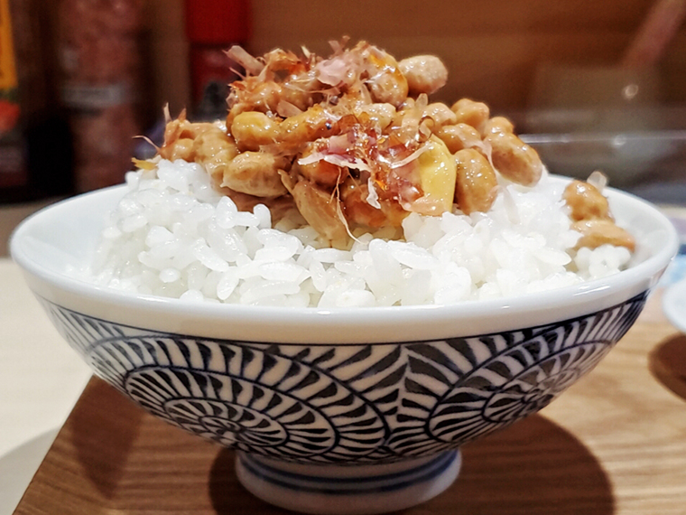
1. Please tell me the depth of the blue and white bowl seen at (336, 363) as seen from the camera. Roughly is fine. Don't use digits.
Seven inches
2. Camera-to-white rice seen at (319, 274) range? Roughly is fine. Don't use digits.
Eight inches
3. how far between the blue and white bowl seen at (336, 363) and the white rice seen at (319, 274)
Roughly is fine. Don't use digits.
One inch
